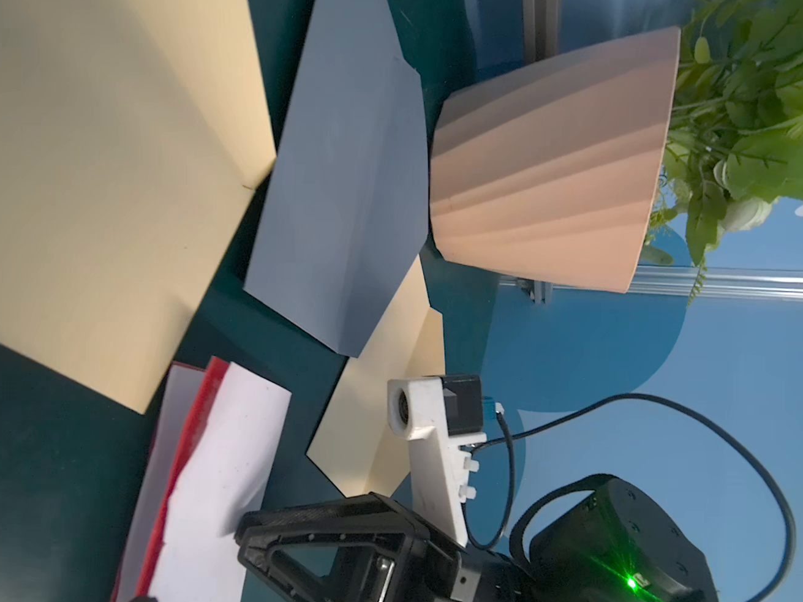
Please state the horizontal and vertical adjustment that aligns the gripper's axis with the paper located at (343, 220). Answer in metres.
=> 0.014 left and 0.046 up
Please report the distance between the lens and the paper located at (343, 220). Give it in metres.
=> 0.259
